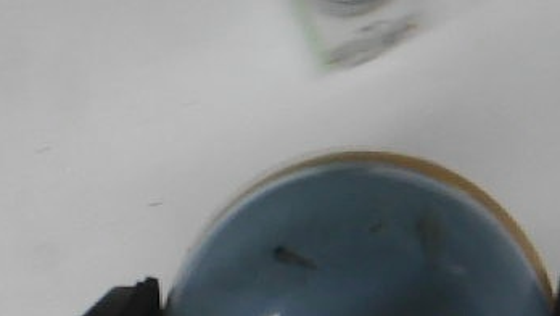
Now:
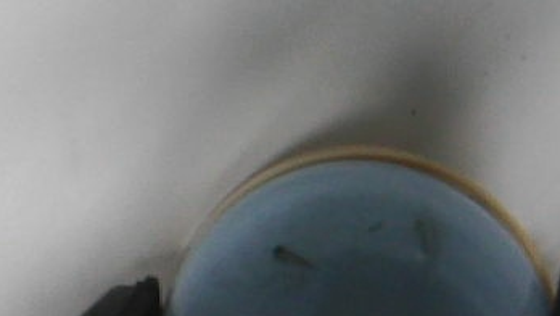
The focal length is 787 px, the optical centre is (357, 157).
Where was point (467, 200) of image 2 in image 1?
on the gripper
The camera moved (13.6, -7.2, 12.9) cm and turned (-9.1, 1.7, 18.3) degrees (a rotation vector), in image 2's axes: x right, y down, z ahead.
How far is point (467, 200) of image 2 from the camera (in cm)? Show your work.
Same point in image 1: it moves with the camera, so can't triangulate
Depth by eye ~ 11.0 cm
